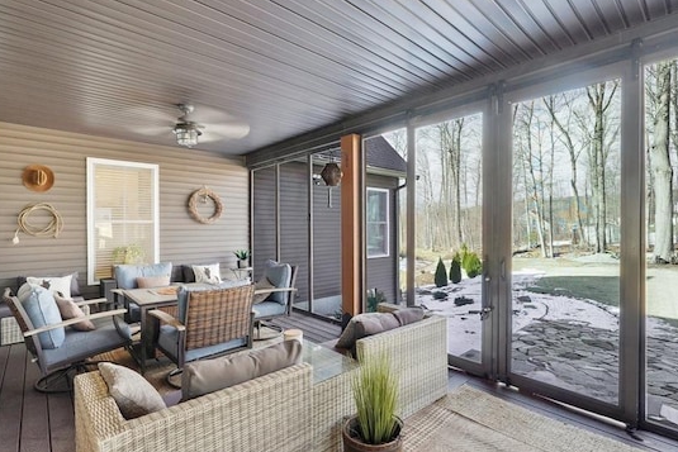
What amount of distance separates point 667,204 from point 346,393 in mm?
2650

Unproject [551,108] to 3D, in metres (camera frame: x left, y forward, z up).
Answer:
(-1.90, 3.18, 1.06)

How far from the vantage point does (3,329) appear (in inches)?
186

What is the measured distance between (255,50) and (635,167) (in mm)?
3083

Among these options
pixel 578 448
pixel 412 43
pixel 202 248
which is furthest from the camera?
pixel 202 248

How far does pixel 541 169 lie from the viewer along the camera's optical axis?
328 cm

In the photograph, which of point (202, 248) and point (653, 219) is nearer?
point (653, 219)

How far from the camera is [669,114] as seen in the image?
8.41 feet

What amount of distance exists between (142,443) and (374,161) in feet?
15.2

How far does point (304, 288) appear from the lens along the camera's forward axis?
22.1 feet

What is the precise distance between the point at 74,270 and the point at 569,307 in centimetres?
642

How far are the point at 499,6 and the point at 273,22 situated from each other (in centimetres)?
155

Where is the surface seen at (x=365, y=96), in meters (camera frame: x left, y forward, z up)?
(-0.31, 4.13, 1.48)

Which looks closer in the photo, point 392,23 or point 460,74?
point 392,23

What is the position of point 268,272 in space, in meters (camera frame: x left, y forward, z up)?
(0.98, 5.19, -0.65)

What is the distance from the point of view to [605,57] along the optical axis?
8.98 feet

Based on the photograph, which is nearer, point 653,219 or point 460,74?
point 653,219

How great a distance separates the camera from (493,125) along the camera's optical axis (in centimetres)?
346

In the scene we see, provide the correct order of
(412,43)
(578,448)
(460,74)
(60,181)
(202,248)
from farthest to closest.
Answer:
(202,248) > (60,181) > (460,74) > (412,43) > (578,448)

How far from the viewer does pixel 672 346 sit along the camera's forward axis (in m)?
2.58

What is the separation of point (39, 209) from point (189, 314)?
384cm

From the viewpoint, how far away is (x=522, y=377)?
10.6 feet

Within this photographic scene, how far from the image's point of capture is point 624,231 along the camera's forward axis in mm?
2710
